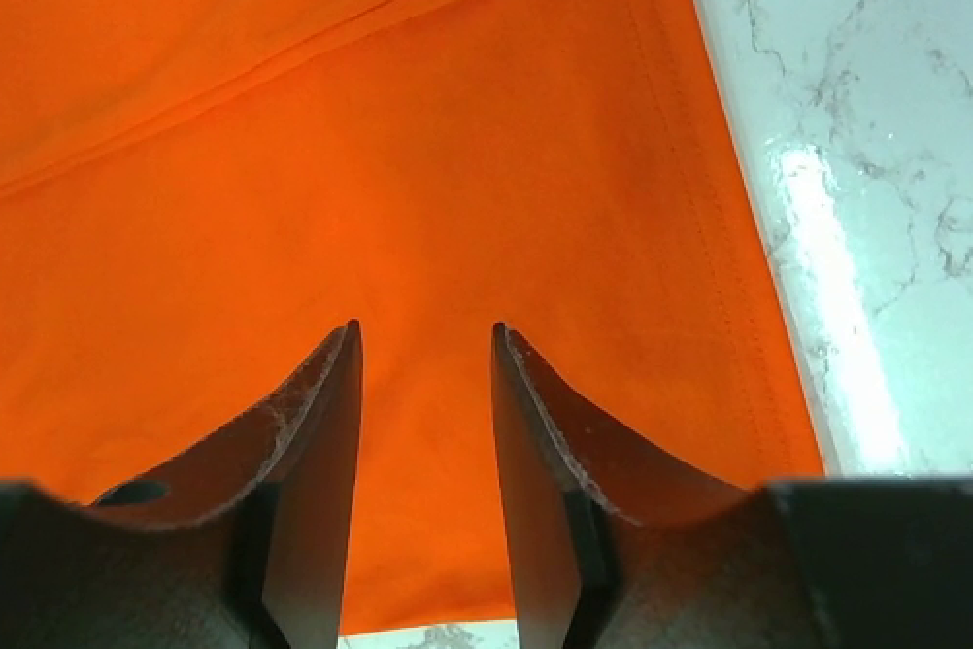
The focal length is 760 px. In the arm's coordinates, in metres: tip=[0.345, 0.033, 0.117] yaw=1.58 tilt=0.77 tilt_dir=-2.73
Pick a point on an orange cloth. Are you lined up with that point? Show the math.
Orange cloth: at (267, 59)
Spot straight below the gripper: (543, 253)
Gap right in the picture: about -0.094 m
Gap up in the picture: about 0.064 m
Picture right, in the arm's axes = (cos(yaw), sin(yaw)) = (cos(1.58), sin(1.58)) = (-0.009, 1.000)
Picture up, in the arm's axes = (-sin(yaw), cos(yaw)) = (-1.000, -0.009)
Move = gap right * picture right + gap up * picture up = -0.094 * (-0.009, 1.000) + 0.064 * (-1.000, -0.009) = (-0.063, -0.095) m
New position = tip + move = (0.345, 0.033) + (-0.063, -0.095) = (0.282, -0.062) m
Length of the move = sqrt((-0.063)^2 + (-0.095)^2) = 0.114 m
Lined up (within 0.02 m)? 0.114 >= 0.02, so no
